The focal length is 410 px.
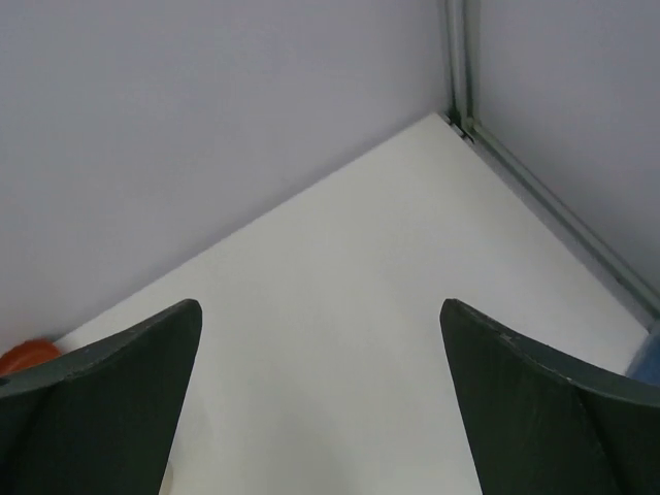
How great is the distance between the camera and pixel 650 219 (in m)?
0.34

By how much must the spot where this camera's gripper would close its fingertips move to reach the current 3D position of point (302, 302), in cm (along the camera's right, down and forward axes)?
(-2.7, 3.9, 31.3)

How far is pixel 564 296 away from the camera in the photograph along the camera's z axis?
1.246 ft

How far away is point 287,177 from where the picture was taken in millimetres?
532

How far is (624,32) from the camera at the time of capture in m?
0.27

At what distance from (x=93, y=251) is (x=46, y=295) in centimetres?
9.5

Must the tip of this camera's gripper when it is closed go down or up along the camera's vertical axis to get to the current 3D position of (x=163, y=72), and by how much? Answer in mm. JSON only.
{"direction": "up", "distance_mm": 181}

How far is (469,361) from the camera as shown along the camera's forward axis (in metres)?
0.12

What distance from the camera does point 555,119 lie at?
1.262 ft

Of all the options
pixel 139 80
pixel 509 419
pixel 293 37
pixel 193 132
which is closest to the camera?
pixel 509 419

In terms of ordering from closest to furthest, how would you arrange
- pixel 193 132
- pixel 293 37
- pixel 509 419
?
1. pixel 509 419
2. pixel 293 37
3. pixel 193 132

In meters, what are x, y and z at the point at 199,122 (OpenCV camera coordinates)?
(-0.134, -0.133, 0.415)

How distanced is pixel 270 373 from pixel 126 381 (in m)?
0.36

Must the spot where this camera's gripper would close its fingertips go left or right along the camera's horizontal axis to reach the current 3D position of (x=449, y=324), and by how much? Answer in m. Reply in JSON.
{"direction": "right", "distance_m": 0.045}

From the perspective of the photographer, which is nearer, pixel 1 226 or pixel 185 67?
pixel 185 67

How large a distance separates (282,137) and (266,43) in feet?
0.38

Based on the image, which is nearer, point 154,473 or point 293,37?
point 154,473

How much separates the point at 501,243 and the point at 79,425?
414 mm

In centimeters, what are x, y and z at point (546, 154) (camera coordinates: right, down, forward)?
(23.1, -10.3, 42.8)

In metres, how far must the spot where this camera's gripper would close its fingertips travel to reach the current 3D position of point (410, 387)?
0.27

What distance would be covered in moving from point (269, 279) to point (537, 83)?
0.35m

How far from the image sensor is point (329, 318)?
0.44 meters

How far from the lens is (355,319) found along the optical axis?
17.09 inches

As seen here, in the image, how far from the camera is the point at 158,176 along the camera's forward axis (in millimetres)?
444

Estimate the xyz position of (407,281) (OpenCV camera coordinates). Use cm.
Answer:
(8.4, 3.2, 43.4)

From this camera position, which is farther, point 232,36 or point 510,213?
point 510,213

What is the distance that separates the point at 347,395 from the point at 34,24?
403mm
